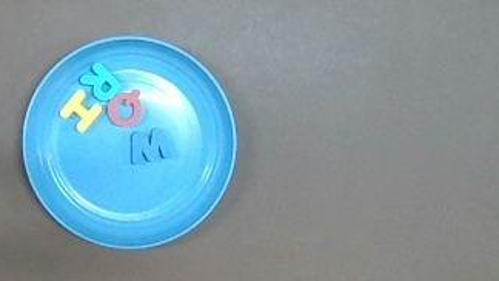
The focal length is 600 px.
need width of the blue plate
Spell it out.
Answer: Twenty centimetres
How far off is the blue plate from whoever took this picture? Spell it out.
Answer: Fifty-seven centimetres
